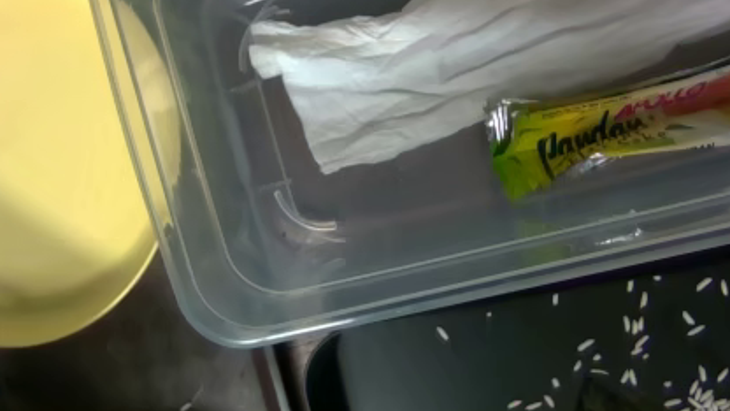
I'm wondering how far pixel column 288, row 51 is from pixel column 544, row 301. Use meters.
0.153
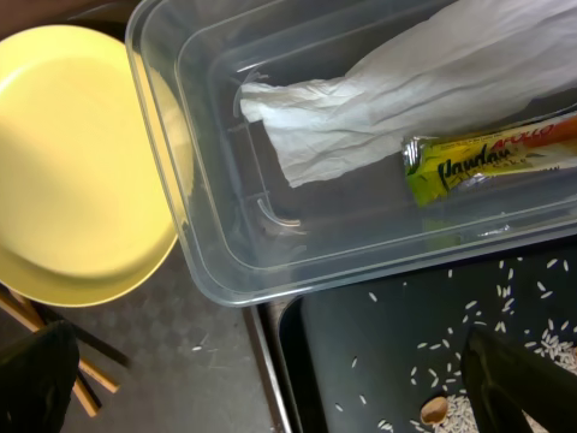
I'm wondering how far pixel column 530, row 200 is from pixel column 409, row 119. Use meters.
0.086
